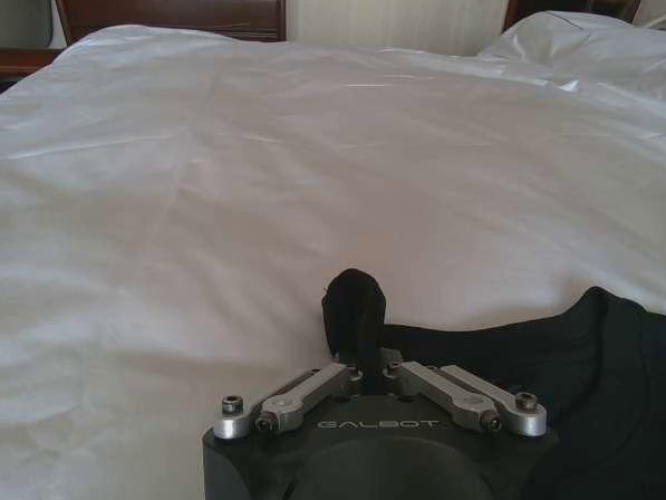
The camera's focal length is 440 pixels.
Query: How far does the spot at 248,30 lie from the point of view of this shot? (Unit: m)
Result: 2.416 meters
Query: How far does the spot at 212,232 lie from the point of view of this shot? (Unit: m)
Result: 0.300 meters
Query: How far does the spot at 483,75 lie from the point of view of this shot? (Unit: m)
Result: 0.933 meters
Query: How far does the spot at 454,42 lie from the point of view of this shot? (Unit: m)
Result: 3.075 meters
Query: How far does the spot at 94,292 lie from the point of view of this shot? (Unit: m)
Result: 0.236 meters
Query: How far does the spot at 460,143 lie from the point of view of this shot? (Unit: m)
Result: 0.501 meters
